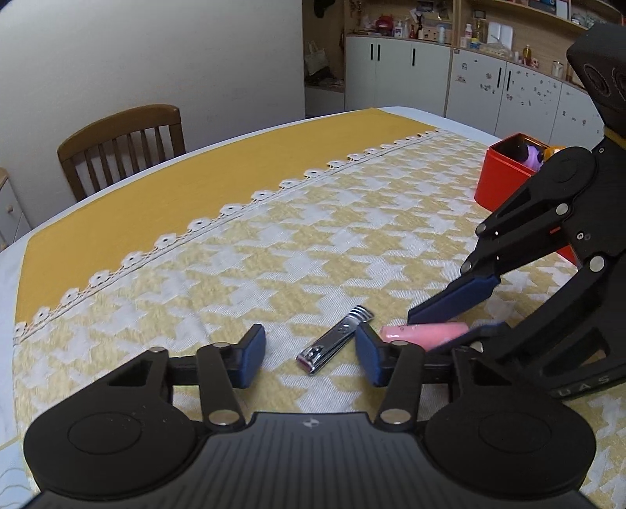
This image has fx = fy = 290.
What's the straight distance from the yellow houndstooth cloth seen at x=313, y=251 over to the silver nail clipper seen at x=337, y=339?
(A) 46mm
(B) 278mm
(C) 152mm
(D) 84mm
(D)
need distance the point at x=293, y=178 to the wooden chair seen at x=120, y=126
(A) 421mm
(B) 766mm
(B)
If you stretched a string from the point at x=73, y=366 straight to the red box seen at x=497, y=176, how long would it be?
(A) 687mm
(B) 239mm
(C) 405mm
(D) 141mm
(C)
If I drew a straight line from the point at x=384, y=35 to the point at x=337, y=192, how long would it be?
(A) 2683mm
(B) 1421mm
(A)
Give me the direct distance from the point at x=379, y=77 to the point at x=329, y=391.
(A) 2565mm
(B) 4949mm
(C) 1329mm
(A)
